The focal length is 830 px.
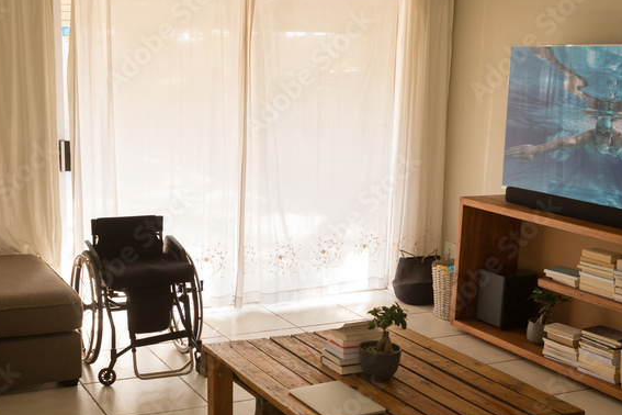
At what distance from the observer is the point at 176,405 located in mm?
3596

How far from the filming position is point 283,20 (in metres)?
4.97

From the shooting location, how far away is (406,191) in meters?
5.46

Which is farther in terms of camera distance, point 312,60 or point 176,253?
point 312,60

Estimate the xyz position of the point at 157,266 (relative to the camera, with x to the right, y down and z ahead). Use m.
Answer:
(-0.75, 0.29, 4.00)

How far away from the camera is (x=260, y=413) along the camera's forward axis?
9.84ft

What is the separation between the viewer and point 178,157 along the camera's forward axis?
4.79 m

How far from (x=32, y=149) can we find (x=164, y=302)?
1.21 meters

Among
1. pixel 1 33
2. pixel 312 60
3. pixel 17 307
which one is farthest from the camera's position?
pixel 312 60

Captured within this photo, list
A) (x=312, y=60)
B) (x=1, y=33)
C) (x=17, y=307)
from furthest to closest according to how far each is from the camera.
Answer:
1. (x=312, y=60)
2. (x=1, y=33)
3. (x=17, y=307)

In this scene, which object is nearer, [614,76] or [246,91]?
[614,76]

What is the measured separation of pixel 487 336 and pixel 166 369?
5.77 feet

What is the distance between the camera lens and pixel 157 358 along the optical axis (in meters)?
4.20

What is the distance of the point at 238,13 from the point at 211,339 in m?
1.88

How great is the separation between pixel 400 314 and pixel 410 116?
2574mm

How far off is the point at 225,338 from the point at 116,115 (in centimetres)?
138

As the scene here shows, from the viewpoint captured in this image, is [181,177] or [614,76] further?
[181,177]

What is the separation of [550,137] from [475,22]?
1.18 meters

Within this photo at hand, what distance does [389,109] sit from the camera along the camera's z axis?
5.40 metres

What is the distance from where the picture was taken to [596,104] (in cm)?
417

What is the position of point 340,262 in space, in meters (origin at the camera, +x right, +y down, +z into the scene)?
(0.19, 0.36, 5.39)

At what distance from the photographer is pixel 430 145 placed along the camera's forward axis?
5.51m

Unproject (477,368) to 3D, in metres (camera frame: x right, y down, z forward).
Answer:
(0.64, 0.62, 3.25)
